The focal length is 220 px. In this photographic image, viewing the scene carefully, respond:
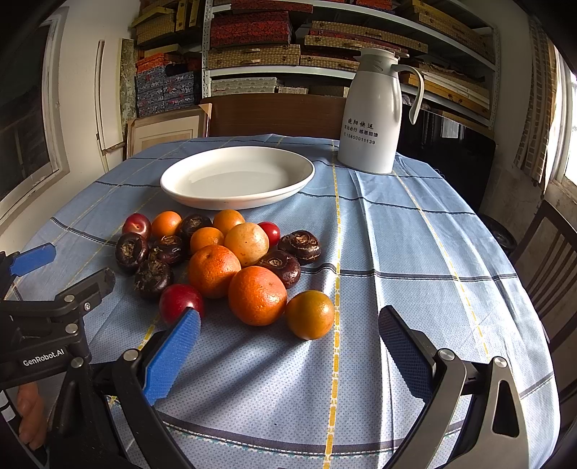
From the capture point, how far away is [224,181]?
36.5cm

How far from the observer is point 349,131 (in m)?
0.432

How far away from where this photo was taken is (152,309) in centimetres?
16.8

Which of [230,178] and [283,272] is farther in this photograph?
[230,178]

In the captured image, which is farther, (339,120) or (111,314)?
(339,120)

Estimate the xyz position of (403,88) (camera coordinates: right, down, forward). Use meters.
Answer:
(0.658, -0.914, 0.920)

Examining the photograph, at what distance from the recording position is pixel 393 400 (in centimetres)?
11.7

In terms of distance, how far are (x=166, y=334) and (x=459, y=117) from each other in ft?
5.326

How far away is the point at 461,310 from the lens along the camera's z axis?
0.577 ft

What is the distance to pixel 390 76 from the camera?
331mm

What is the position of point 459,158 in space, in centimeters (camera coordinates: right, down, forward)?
(109.3, -56.1, 103.4)

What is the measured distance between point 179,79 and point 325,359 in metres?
1.647

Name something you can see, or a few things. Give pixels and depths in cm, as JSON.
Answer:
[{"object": "tablecloth", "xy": [415, 253], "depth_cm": 24.7}, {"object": "empty white plate", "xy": [289, 188], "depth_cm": 27.6}]

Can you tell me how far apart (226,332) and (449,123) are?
59.65 inches

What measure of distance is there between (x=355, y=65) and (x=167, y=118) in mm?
1160

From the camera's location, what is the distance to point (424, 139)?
1019 mm

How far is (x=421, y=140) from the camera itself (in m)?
1.023

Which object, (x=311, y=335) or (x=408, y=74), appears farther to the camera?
(x=408, y=74)
